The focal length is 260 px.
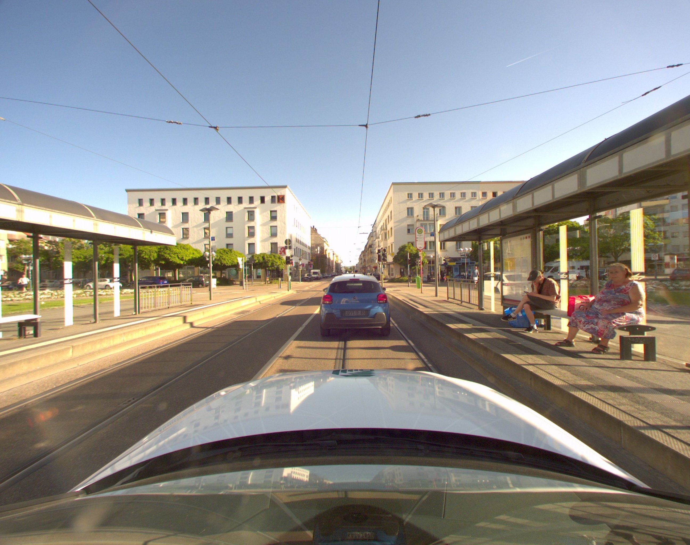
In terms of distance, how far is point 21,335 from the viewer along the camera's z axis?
5893 mm

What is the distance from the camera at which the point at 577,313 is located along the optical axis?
403 centimetres

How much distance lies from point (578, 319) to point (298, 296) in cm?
1556

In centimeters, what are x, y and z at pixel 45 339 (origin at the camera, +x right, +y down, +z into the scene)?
(-600, 133, 508)

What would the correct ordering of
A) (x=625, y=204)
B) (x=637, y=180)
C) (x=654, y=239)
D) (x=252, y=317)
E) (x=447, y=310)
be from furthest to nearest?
(x=654, y=239)
(x=252, y=317)
(x=447, y=310)
(x=625, y=204)
(x=637, y=180)

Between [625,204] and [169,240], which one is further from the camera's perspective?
[169,240]

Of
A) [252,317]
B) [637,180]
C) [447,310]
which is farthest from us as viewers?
[252,317]

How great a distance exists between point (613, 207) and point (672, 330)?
162 inches

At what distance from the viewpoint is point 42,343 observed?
4.84 meters

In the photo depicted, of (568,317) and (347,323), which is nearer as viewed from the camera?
(568,317)

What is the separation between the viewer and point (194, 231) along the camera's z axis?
48.6 metres

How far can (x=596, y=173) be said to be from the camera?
299 centimetres

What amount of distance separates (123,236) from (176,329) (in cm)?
268

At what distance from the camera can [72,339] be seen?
16.5 feet

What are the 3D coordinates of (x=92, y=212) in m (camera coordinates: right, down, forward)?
(-5.78, -1.29, 5.80)

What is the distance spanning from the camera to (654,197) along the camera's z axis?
357cm

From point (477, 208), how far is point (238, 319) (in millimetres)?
8073

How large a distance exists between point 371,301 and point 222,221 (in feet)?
164

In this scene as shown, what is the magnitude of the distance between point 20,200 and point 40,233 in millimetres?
1831

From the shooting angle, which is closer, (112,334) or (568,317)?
(568,317)

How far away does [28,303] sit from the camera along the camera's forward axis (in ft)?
48.7

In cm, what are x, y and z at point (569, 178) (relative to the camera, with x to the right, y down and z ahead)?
(288, -120, 338)

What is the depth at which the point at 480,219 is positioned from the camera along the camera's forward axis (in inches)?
224
